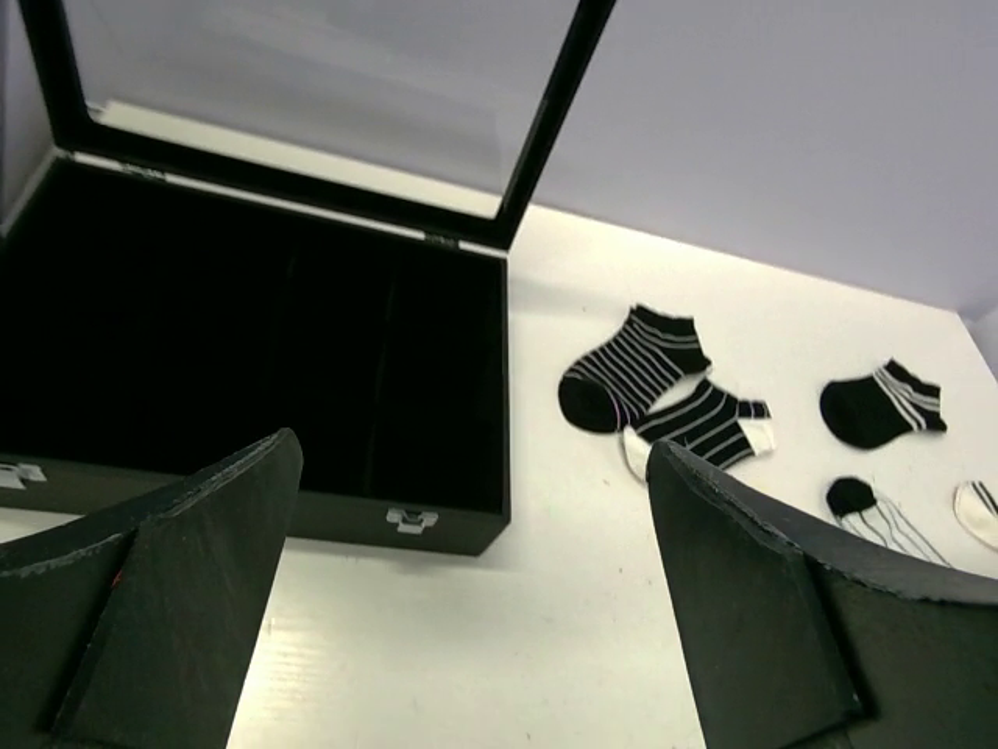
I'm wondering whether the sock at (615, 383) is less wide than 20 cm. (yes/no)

Yes.

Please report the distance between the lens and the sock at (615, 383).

Approximately 58.4 cm.

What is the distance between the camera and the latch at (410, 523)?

Approximately 39.3 cm.

